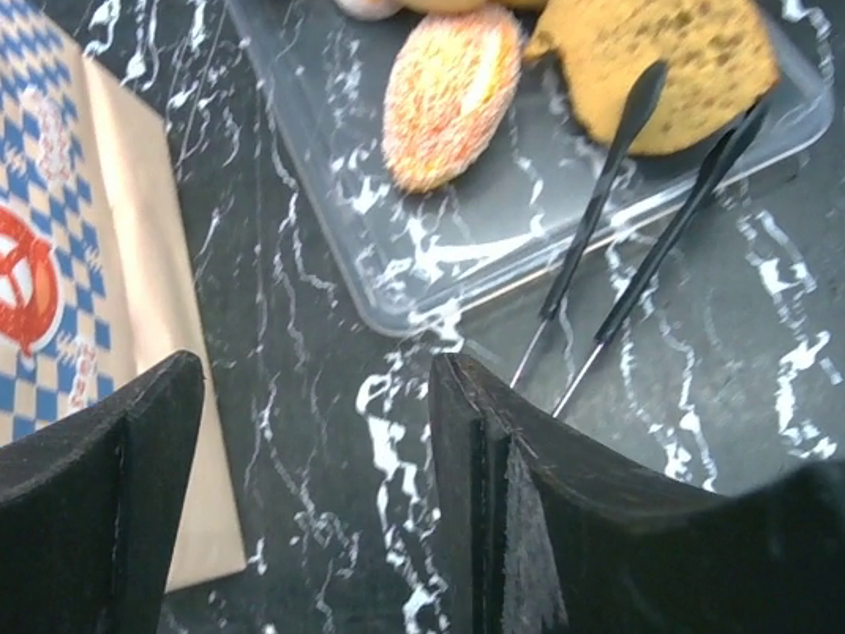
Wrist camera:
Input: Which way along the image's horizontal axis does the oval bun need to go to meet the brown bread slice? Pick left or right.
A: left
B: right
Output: B
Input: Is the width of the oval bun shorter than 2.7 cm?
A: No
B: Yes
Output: A
